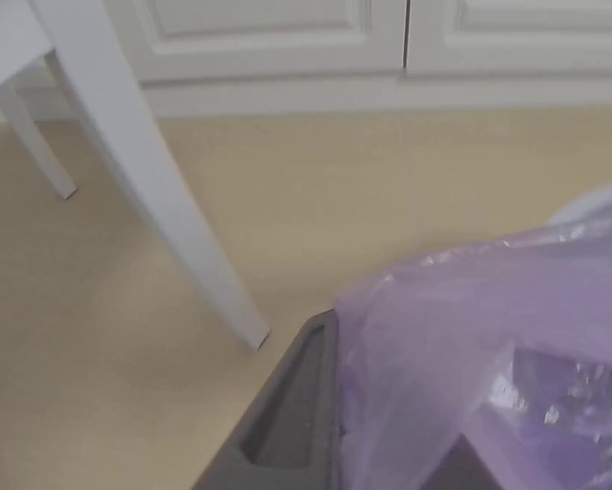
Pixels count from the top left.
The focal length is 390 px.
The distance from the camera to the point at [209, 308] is 0.43m.
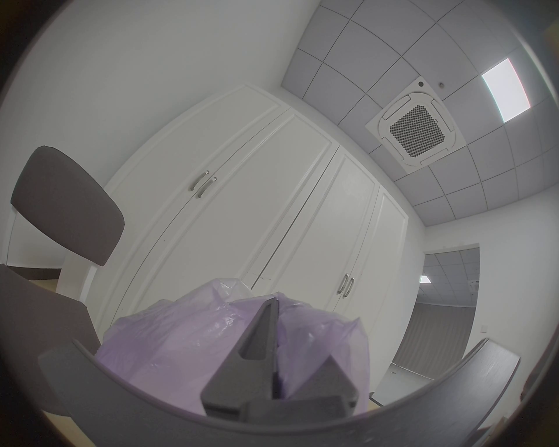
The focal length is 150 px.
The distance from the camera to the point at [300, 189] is 0.70m.
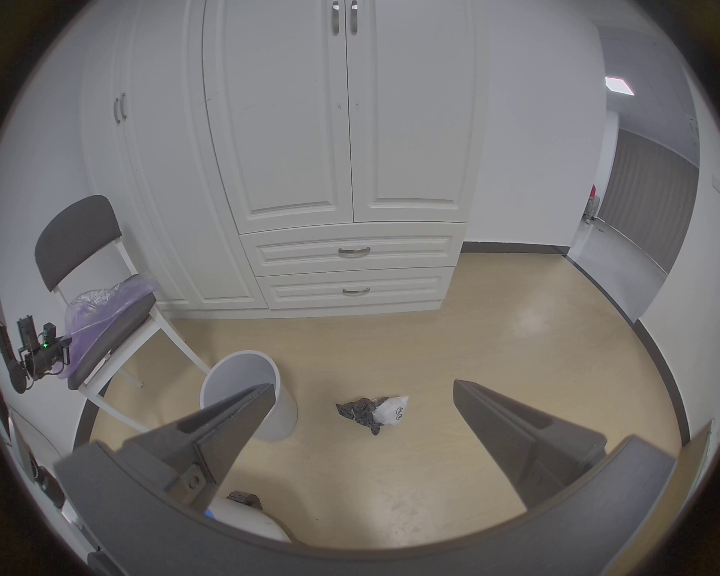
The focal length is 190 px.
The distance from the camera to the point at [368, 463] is 0.45m.
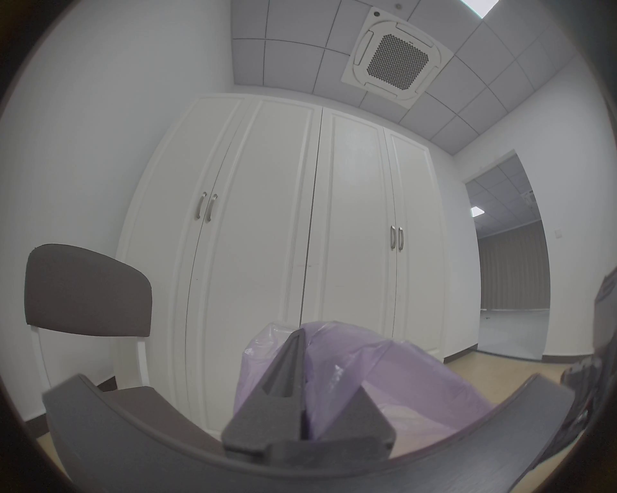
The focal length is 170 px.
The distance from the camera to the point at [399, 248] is 0.69m.
